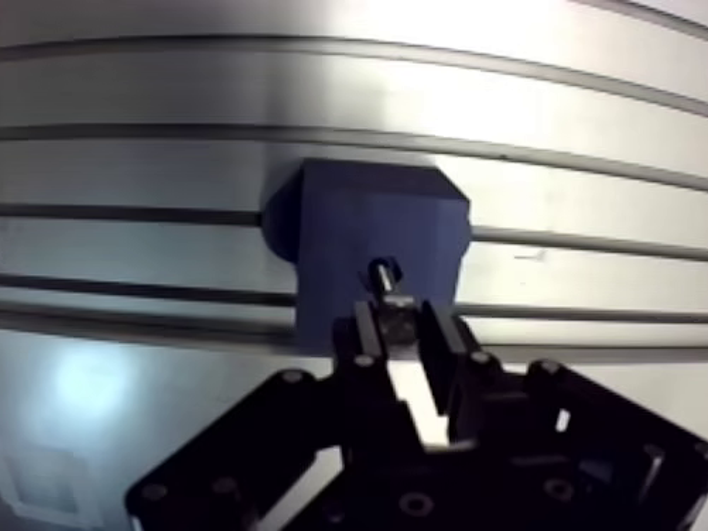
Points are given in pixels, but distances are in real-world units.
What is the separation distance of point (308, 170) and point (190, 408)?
0.182 metres

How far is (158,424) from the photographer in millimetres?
344

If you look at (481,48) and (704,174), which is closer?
(481,48)

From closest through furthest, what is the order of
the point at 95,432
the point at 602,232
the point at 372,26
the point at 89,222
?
the point at 372,26, the point at 89,222, the point at 602,232, the point at 95,432

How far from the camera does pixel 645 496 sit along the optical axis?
97 millimetres

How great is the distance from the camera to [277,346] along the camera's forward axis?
1.090ft

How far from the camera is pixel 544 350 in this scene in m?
0.350

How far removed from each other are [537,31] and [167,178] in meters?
0.226

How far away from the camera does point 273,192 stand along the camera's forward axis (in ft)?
0.984

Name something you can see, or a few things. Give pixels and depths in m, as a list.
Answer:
- slotted aluminium table (60, 170): 0.284 m

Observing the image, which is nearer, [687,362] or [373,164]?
[373,164]

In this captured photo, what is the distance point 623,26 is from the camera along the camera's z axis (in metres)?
0.272

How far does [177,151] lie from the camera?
0.287 meters

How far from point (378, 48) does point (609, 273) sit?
0.205m

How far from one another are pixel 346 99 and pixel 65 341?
0.763 feet

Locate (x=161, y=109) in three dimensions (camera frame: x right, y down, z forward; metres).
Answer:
(-0.105, -0.087, 0.277)

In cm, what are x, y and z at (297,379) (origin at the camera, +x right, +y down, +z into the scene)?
(-1.3, 2.7, 12.8)

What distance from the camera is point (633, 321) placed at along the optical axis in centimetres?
34.9
